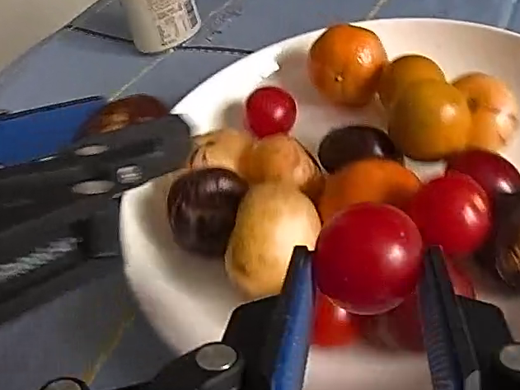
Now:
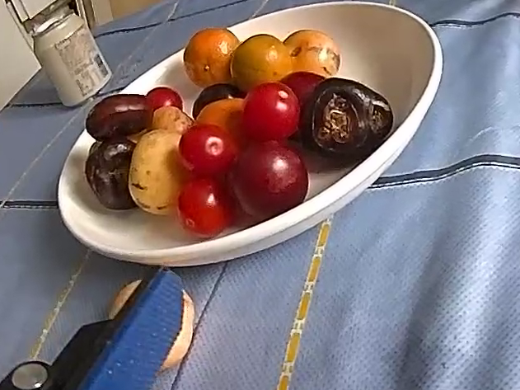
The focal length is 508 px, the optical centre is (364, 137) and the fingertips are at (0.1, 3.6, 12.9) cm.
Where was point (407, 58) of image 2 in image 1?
out of view
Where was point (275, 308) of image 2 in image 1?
out of view
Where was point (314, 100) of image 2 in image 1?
[511, 215]
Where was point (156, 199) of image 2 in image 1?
[265, 287]
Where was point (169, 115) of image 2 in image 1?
[286, 153]
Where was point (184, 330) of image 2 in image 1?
out of view
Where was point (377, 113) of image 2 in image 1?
out of view
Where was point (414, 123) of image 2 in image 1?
out of view
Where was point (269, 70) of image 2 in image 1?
[441, 133]
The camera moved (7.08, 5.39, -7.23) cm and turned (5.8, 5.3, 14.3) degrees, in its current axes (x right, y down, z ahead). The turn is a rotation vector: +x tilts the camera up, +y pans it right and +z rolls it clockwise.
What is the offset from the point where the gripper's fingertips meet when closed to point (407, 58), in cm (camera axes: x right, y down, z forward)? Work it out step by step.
Same point in image 1: out of view, so can't triangulate
Depth by eye ≈ 31.5 cm
Right of the camera = (x − centre x) × depth ÷ focal length = (407 − 364) × 31.5 ÷ 508 = 2.7 cm
Down from the camera = (y − centre y) × depth ÷ focal length = (58 − 137) × 31.5 ÷ 508 = -4.9 cm
From the fingertips = (right, down, depth) − fingertips = (2.7, -4.9, 31.5) − (0.1, 3.6, 12.9) = (2.6, -8.5, 18.6) cm
Between the fingers? no
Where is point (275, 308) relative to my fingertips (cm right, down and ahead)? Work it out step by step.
Same point in image 1: out of view, so can't triangulate
Depth by eye ≈ 21.7 cm
Right of the camera ≈ -4.0 cm
Down from the camera ≈ 7.7 cm
From the fingertips = (right, down, depth) − fingertips = (-4.0, 7.7, 21.7) − (0.1, 3.6, 12.9) = (-4.1, 4.1, 8.8) cm
Between the fingers? no
